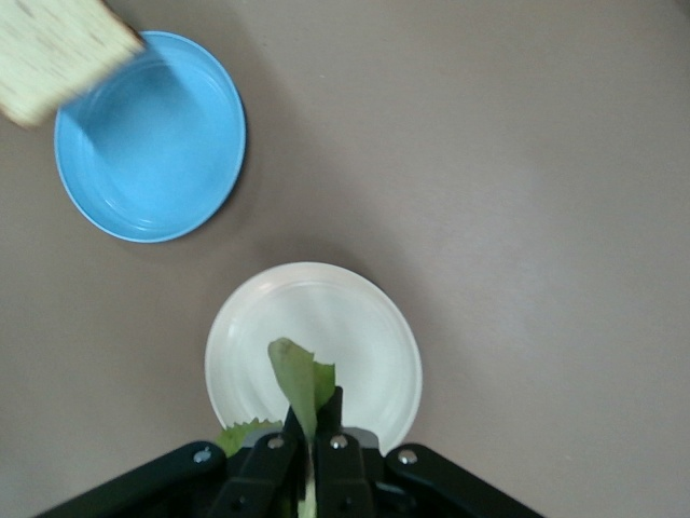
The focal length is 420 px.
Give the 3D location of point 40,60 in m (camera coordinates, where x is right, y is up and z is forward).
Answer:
(-0.227, 0.148, 0.306)

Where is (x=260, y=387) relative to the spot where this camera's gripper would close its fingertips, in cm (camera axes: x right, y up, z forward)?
(-7.3, -6.3, 23.8)

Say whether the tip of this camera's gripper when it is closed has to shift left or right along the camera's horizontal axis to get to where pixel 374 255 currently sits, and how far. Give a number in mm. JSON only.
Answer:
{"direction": "right", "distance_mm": 36}

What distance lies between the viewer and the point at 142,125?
1.344 feet

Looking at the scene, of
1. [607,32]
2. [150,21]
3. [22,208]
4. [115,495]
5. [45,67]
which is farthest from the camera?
[22,208]

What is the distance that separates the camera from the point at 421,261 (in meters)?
0.381

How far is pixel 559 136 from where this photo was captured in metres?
0.360

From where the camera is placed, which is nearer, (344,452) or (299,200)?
(344,452)

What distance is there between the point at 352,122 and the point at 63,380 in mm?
405

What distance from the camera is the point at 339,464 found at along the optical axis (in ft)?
0.349

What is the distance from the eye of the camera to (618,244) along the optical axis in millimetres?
355

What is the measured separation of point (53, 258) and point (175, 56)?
24.7 cm

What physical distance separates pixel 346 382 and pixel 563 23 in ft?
1.216

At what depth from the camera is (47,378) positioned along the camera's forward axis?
0.445m

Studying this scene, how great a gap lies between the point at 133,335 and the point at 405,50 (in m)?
0.387

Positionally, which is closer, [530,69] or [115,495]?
[115,495]

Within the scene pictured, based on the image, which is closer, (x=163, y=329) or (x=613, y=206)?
(x=613, y=206)

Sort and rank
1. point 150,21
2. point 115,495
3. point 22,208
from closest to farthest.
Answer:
1. point 115,495
2. point 150,21
3. point 22,208

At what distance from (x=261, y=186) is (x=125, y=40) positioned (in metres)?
0.156

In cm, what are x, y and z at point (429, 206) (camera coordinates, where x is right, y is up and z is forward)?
(7.4, 4.9, 37.8)

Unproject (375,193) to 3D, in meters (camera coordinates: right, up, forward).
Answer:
(0.026, 0.062, 0.385)

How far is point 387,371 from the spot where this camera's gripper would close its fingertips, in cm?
22.4

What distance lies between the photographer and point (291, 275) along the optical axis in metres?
0.379

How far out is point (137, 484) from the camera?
0.322 feet

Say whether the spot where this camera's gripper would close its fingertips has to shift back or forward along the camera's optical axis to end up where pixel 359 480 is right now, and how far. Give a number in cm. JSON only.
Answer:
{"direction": "back", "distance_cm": 6.9}

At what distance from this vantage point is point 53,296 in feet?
1.448

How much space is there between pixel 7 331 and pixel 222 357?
26.0cm
